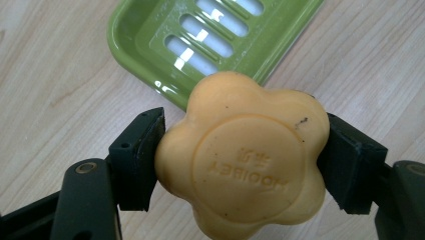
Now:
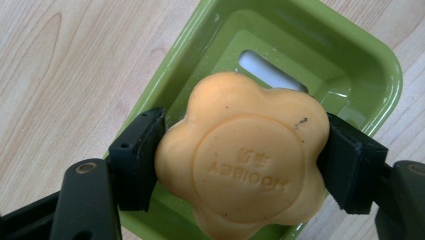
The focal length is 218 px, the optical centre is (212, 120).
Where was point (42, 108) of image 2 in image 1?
out of view
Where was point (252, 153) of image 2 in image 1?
moved
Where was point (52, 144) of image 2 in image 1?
[65, 28]
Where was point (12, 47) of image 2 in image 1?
out of view
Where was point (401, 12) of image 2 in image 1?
out of view
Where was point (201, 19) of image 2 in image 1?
out of view
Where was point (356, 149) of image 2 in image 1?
on the gripper
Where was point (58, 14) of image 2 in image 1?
out of view
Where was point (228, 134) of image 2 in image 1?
moved
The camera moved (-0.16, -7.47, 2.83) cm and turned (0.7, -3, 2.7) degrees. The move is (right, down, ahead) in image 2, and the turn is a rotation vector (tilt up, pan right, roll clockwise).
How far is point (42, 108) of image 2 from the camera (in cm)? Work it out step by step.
In image 1: out of view, so can't triangulate
Depth ~ 13.3 cm
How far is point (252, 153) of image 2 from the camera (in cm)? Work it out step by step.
In image 1: it moved, so can't triangulate
Depth ~ 6.2 cm
